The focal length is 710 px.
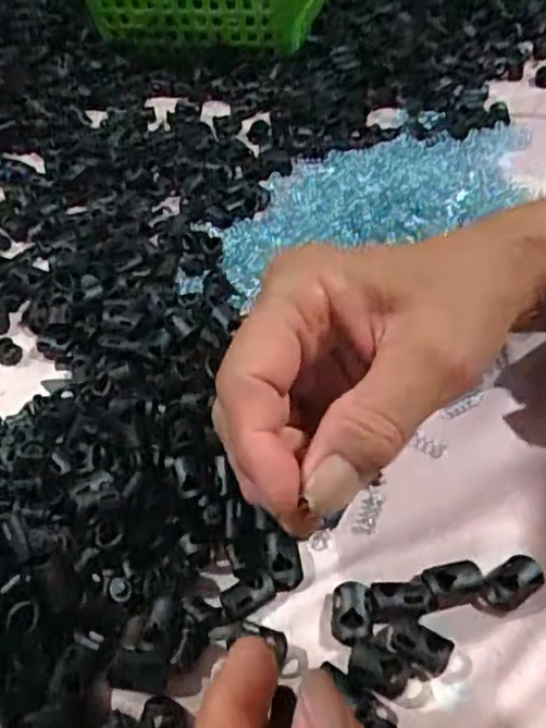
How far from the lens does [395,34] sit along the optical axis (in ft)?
1.805

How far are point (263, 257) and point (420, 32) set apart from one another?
276 mm

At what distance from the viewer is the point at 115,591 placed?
9.82 inches

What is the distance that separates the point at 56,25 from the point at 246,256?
0.326 metres

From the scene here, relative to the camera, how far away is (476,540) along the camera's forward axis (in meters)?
0.273

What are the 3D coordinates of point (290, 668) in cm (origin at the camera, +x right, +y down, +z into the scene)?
(0.6, 10.6, 24.3)

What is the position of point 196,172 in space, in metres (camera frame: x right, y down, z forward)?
(-0.051, -0.123, 0.457)

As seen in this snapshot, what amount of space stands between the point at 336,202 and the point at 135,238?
0.119m

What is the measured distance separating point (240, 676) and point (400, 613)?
0.097 meters

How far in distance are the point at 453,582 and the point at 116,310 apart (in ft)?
0.642

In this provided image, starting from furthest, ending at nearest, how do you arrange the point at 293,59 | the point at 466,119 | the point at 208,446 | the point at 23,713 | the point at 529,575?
1. the point at 293,59
2. the point at 466,119
3. the point at 208,446
4. the point at 529,575
5. the point at 23,713

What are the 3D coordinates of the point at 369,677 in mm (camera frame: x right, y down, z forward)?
(31, 103, 233)

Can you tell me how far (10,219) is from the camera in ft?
1.436

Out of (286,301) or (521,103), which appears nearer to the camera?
(286,301)

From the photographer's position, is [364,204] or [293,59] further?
[293,59]

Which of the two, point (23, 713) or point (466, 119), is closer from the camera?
point (23, 713)

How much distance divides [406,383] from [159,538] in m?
0.113

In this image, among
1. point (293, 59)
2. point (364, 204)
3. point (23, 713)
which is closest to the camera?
point (23, 713)

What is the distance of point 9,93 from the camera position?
1.682ft

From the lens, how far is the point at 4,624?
8.90 inches

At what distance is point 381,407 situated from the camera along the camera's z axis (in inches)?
8.52

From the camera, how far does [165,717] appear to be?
22.2 centimetres

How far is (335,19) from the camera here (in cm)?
57.9
